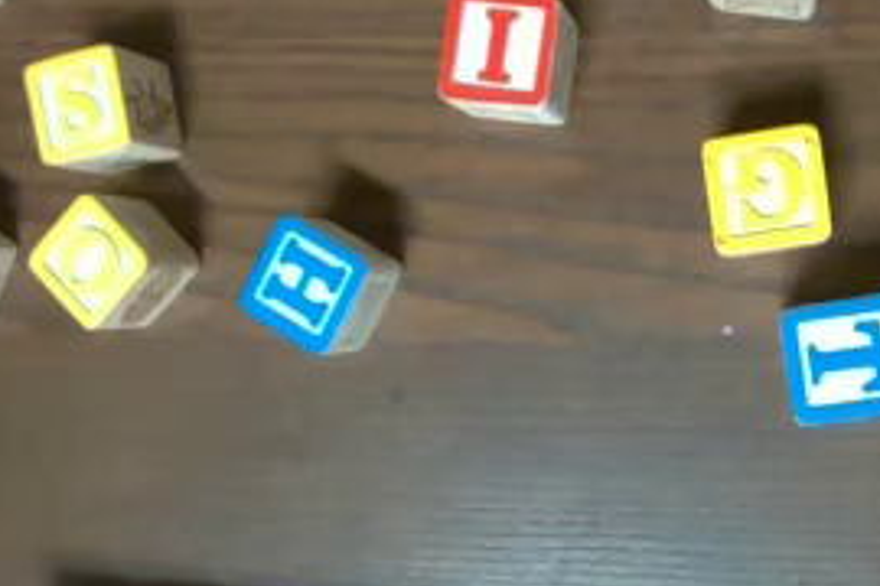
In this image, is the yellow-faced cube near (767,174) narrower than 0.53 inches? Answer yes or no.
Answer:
no
